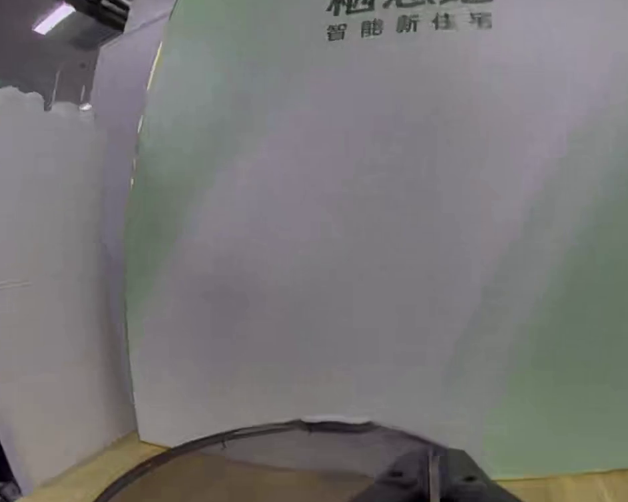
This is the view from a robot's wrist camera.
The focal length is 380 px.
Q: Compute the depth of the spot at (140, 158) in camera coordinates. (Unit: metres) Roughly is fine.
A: Maybe 0.75 metres.
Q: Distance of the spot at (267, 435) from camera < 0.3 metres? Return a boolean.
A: false
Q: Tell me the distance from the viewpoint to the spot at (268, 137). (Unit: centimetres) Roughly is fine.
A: The camera is 64 centimetres from the spot at (268, 137).
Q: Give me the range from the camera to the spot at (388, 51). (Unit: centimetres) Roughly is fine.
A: Around 59 centimetres.
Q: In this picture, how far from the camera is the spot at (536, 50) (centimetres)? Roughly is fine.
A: I'd estimate 49 centimetres.
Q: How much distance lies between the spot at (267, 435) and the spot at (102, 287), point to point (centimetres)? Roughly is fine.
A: Roughly 45 centimetres in a straight line.
